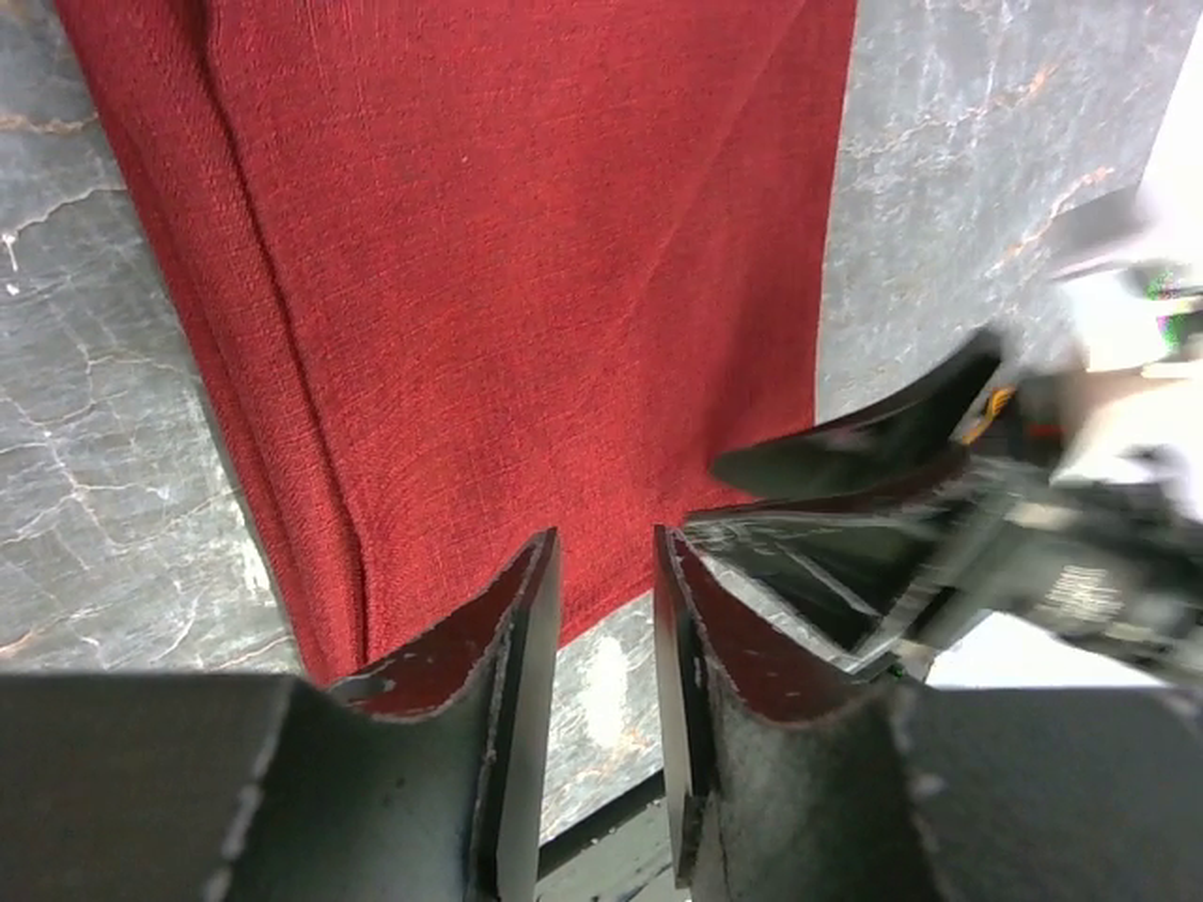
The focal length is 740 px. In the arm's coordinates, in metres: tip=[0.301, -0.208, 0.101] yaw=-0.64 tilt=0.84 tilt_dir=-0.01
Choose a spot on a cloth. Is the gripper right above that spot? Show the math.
Cloth: pixel (491, 248)
Spot straight below the gripper: (395, 423)
Offset right in the picture ≈ 0.033 m
Offset up in the picture ≈ 0.046 m
Picture right, in the arm's axes = (cos(yaw), sin(yaw)) = (cos(-0.64), sin(-0.64)) = (0.802, -0.597)
Picture up, in the arm's axes = (-sin(yaw), cos(yaw)) = (0.597, 0.802)
Move = offset right × picture right + offset up × picture up = 0.033 × (0.802, -0.597) + 0.046 × (0.597, 0.802) = (0.054, 0.017) m
New position = tip + move = (0.301, -0.208) + (0.054, 0.017) = (0.355, -0.191) m
Distance to move = √(0.054² + 0.017²) = 0.057 m
Lined up (within 0.02 m)? 0.057 ≥ 0.02, so no
